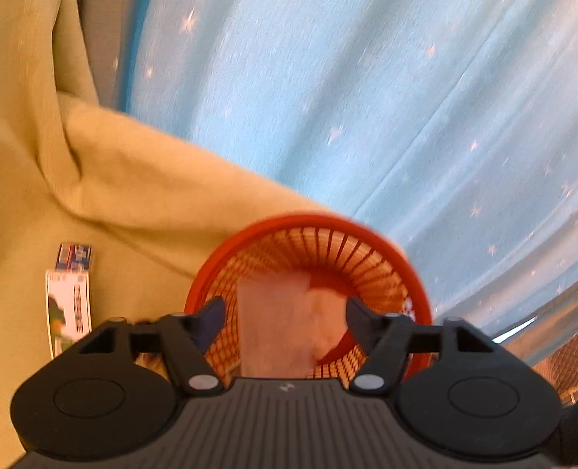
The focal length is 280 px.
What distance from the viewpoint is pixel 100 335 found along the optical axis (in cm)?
7.8

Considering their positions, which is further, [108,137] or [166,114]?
[166,114]

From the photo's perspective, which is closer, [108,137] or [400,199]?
[108,137]

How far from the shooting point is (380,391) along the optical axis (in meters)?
0.06

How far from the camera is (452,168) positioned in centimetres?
43.1

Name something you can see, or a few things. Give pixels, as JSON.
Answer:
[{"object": "basket", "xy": [370, 254]}]

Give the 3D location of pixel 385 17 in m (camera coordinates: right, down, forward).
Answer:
(0.121, -0.278, 0.270)

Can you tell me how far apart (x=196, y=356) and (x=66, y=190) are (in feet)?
1.29

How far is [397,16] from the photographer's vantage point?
0.26 m

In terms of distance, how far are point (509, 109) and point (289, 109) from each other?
1.183 feet

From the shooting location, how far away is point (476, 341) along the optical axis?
0.07 m

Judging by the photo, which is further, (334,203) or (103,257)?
(334,203)

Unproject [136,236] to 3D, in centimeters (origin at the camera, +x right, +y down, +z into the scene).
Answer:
(-22.2, 0.2, 37.3)

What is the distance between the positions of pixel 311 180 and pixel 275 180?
2.22 inches

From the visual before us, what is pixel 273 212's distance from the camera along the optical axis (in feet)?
1.02

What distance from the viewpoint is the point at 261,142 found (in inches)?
15.87

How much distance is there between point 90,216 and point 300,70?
1.177 feet

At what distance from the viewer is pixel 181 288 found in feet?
1.24
